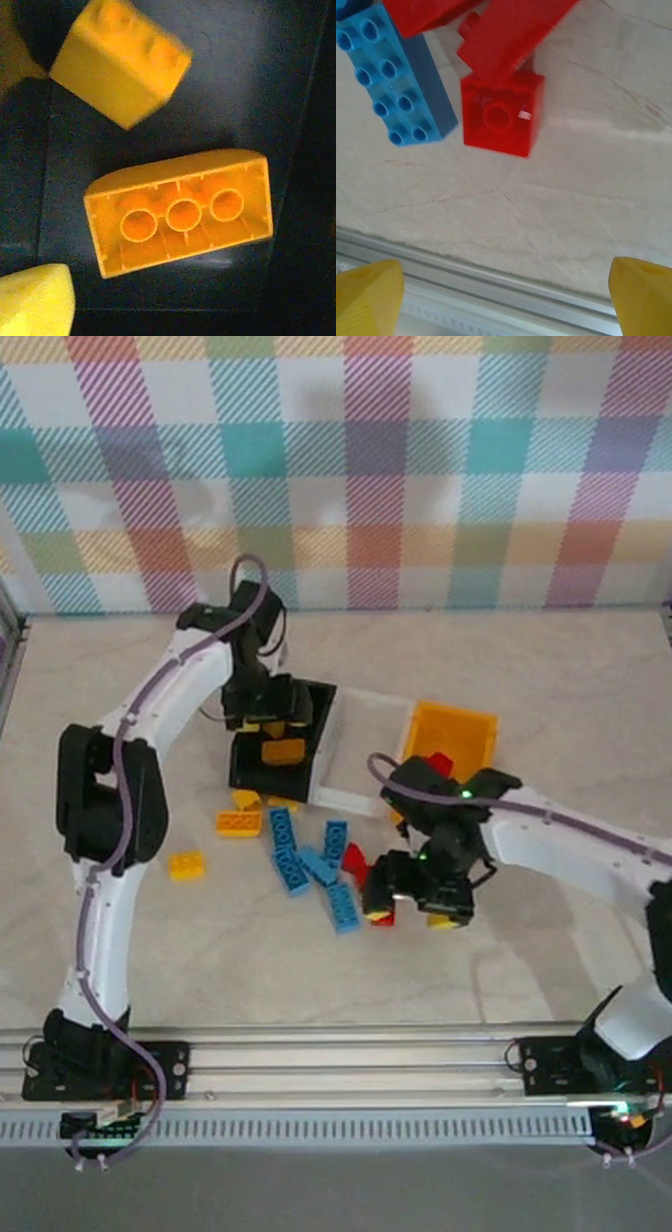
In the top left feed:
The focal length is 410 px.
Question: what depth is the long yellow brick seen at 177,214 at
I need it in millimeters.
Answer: 145 mm

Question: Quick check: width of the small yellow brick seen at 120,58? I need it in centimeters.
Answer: 3.6 cm

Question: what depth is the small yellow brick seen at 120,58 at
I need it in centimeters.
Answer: 12.0 cm

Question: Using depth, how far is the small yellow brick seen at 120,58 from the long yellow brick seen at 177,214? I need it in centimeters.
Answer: 5.9 cm

